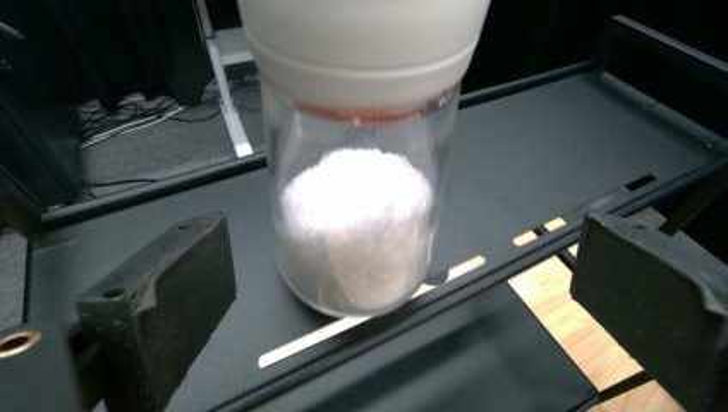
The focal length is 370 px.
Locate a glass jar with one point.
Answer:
(356,229)

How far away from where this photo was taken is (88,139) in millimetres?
1743

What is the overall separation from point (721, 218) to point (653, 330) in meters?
1.24

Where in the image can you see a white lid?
(366, 38)

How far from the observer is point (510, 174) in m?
0.23

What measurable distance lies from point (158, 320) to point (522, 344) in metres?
0.47

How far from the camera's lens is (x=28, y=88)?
53.76 inches

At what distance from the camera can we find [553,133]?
25.6cm

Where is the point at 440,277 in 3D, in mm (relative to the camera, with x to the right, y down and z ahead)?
(36, 34, 178)

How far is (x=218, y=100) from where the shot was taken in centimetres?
198.7

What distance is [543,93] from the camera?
0.29 meters

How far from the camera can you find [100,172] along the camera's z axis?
1.61 meters

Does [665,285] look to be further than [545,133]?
No

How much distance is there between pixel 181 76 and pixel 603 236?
2.15m

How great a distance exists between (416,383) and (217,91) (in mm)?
2023

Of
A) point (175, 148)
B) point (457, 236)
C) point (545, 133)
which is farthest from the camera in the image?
point (175, 148)

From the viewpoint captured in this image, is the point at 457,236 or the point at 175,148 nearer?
the point at 457,236

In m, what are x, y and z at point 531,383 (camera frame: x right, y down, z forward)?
(0.191, 0.203, 0.424)

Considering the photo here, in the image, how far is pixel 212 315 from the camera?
87 mm
